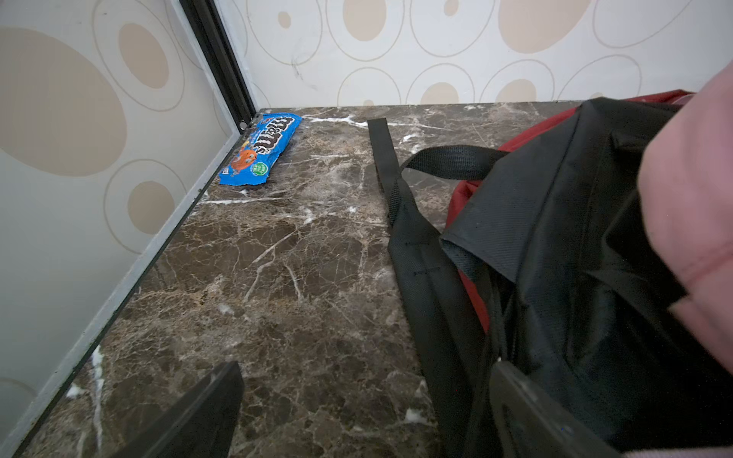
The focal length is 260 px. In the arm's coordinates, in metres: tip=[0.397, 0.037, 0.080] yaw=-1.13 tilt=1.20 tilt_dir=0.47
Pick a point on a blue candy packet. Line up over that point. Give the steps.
Blue candy packet: at (248, 169)
Spot straight below the gripper: (374, 409)
Gap right in the image ~ -0.133 m
Gap up in the image ~ 0.210 m
Image right, in the arm's axes = (cos(yaw), sin(yaw)) = (cos(-1.13), sin(-1.13)) = (0.427, -0.904)
Image up, in the arm's axes = (-sin(yaw), cos(yaw)) = (0.904, 0.427)
Move = gap right * image right + gap up * image up = -0.133 * (0.427, -0.904) + 0.210 * (0.904, 0.427) = (0.133, 0.210) m
Target = tip + move = (0.397, 0.037) + (0.133, 0.210) = (0.530, 0.247) m
Length of the move = sqrt(0.133**2 + 0.210**2) = 0.249 m
Lined up before the move (within 0.02 m)? 0.249 >= 0.02, so no
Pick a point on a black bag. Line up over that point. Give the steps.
Black bag: at (546, 237)
Spot straight below the gripper: (374, 409)
Gap right in the image ~ 0.099 m
Gap up in the image ~ 0.064 m
Image right, in the arm's axes = (cos(yaw), sin(yaw)) = (cos(-1.13), sin(-1.13)) = (0.427, -0.904)
Image up, in the arm's axes = (-sin(yaw), cos(yaw)) = (0.904, 0.427)
Move = gap right * image right + gap up * image up = 0.099 * (0.427, -0.904) + 0.064 * (0.904, 0.427) = (0.100, -0.062) m
Target = tip + move = (0.397, 0.037) + (0.100, -0.062) = (0.497, -0.025) m
Length of the move = sqrt(0.100**2 + (-0.062)**2) = 0.118 m
Lined up before the move (within 0.02 m)? 0.118 >= 0.02, so no
